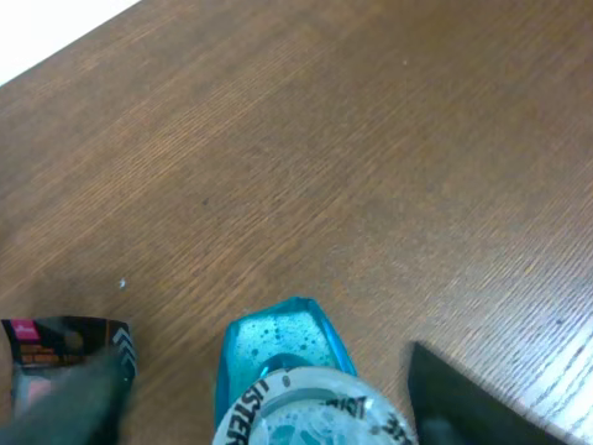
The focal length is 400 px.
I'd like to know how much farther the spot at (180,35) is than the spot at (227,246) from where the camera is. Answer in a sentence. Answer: The range offset of the spot at (180,35) beyond the spot at (227,246) is 6.8 centimetres.
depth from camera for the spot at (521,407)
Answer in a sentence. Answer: The image puts the spot at (521,407) at a depth of 22.6 centimetres.
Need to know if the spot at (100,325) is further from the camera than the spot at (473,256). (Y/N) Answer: N
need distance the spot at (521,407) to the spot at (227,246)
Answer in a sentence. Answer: The distance from the spot at (521,407) to the spot at (227,246) is 19.0 centimetres.
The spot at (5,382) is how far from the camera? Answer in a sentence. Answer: The spot at (5,382) sits 21.5 centimetres from the camera.
